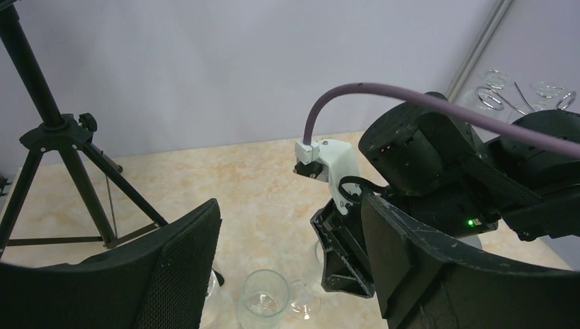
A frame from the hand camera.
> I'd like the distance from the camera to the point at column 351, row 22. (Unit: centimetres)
~67.3 cm
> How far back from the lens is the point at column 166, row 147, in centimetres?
~72.3 cm
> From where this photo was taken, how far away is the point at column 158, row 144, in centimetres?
~71.0 cm
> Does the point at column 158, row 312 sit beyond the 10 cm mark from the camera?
nope
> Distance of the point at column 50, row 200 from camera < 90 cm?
yep
